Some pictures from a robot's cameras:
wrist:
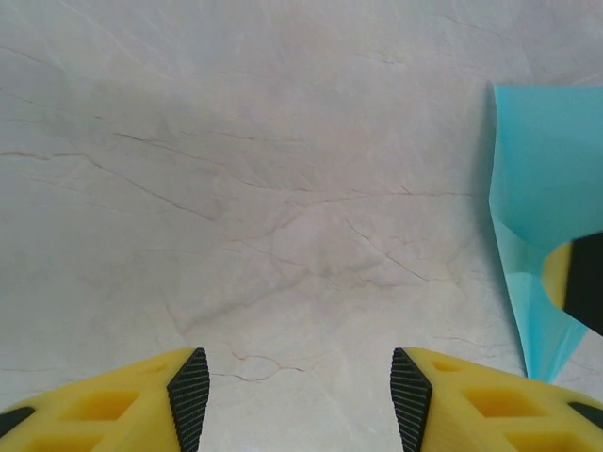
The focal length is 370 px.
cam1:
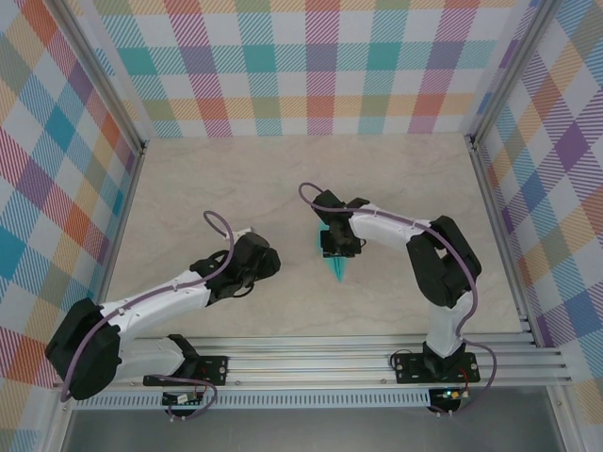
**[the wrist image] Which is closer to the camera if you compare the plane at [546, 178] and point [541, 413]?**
point [541, 413]

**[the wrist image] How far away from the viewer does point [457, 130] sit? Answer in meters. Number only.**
0.235

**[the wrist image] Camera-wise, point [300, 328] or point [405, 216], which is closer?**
point [300, 328]

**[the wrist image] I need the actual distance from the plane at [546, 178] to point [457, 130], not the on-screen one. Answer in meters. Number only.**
0.065

